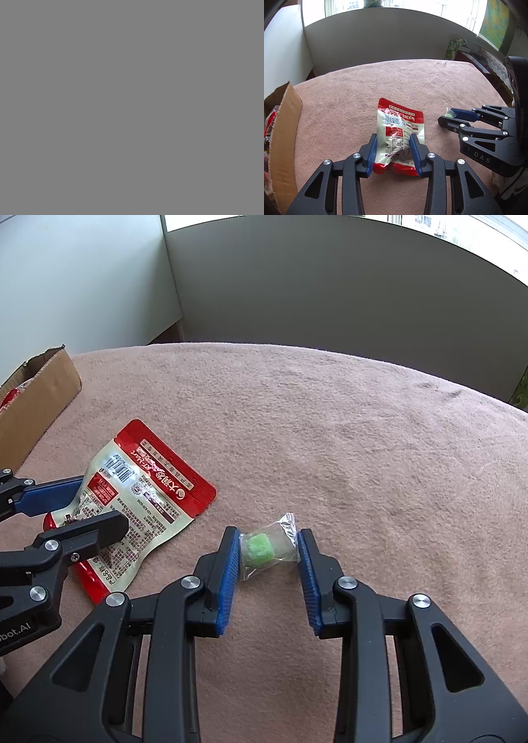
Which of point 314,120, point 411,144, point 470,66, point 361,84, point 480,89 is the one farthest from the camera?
point 470,66

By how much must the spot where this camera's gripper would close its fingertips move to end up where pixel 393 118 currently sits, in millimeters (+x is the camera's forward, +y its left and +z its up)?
(0, 0, 24)

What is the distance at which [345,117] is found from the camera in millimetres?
152

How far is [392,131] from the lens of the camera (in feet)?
0.382

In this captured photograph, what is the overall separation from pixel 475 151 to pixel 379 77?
0.213 metres

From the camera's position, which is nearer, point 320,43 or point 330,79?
point 330,79

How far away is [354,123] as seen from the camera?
148 mm

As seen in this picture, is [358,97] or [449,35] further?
[449,35]

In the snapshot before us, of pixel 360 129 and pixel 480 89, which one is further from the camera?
pixel 480 89

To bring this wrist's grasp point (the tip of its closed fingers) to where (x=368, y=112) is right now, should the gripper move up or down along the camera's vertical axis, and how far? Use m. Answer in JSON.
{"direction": "up", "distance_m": 0.030}

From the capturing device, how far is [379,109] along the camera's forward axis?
0.425ft

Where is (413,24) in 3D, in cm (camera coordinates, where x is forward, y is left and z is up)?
(50.2, -13.4, 58.1)

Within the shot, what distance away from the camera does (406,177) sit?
10.6 centimetres

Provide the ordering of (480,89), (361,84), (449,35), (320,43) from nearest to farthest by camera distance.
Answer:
(361,84) → (480,89) → (320,43) → (449,35)

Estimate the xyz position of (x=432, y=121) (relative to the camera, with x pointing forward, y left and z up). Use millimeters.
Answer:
(158, -63, -19)

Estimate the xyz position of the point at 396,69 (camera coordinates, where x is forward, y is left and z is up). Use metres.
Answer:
(0.238, -0.005, 0.100)

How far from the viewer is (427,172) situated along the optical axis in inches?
2.51

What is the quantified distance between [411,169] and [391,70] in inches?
8.34

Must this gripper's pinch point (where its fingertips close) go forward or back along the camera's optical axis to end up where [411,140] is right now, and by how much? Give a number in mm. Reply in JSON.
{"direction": "back", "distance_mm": 22}

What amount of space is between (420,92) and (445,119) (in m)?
0.080

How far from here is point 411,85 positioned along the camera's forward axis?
20.4cm

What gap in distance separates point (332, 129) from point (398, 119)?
106mm

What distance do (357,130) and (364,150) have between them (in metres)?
0.063

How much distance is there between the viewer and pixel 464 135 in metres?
0.094

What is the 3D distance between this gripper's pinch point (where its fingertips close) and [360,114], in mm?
65

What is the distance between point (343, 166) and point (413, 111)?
0.123 m

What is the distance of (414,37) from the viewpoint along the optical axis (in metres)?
0.591
